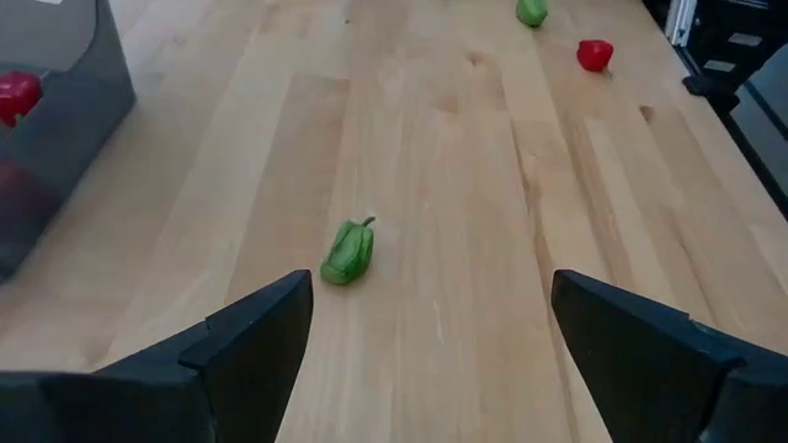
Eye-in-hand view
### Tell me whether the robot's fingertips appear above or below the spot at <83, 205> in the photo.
In the photo, the robot's fingertips are below the spot at <83, 205>.

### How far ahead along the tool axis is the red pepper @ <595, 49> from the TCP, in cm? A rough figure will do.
Along where the gripper points, the separation between its tips and the red pepper @ <595, 49> is 35 cm.

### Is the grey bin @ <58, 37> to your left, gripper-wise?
Yep.

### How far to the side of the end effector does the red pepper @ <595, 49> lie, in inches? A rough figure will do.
The arm's lateral step to align the jaws with the red pepper @ <595, 49> is 8 in right.

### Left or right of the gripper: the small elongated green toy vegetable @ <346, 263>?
The small elongated green toy vegetable @ <346, 263> lies to the gripper's left.

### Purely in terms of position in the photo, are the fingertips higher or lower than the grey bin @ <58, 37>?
The fingertips are lower in the photo.

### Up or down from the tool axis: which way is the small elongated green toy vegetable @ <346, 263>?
In the gripper's frame, pointing straight at the small elongated green toy vegetable @ <346, 263> requires the gripper to move down.

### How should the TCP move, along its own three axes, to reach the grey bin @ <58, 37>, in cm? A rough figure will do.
The hand-frame displacement from the fingertips to the grey bin @ <58, 37> is 24 cm left, 8 cm up and 20 cm forward.

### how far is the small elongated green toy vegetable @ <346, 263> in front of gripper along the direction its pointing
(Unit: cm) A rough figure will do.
Along the gripper's pointing direction, the small elongated green toy vegetable @ <346, 263> lies ahead of the fingertips by 10 cm.

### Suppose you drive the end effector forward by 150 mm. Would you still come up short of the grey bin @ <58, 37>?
Yep.

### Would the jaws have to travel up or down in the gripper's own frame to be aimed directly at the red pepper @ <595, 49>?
In the tool frame, pointing straight at the red pepper @ <595, 49> requires the gripper to move up.

